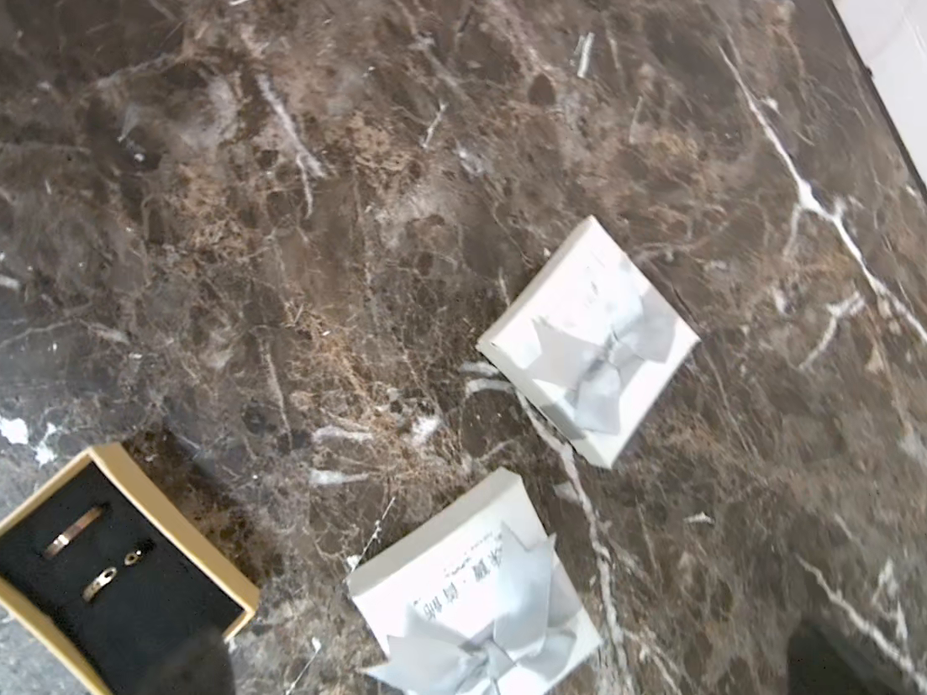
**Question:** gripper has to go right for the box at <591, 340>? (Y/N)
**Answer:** Y

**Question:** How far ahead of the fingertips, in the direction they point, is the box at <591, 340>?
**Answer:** ~0.151 m

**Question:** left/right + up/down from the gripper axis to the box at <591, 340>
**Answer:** 0.034 m to the right, 0.022 m down

